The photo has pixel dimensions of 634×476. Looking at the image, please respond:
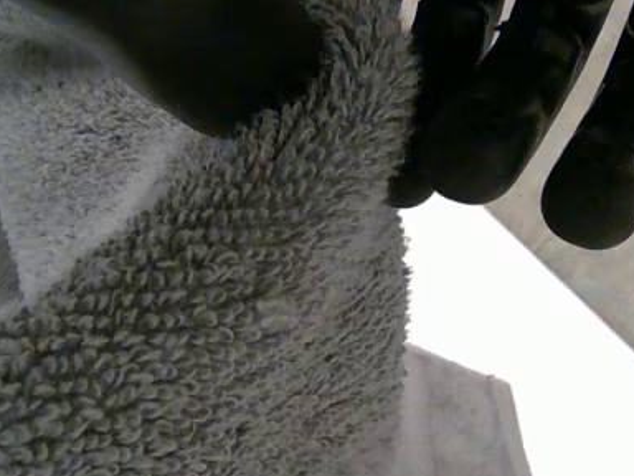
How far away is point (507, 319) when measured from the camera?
0.539 m

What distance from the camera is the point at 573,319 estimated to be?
0.607 meters

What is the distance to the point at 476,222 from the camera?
680mm

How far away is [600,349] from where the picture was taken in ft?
1.924

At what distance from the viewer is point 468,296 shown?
533 millimetres

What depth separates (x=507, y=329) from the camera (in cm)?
52.6

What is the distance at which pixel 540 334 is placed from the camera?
0.548 meters

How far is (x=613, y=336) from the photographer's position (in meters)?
0.622
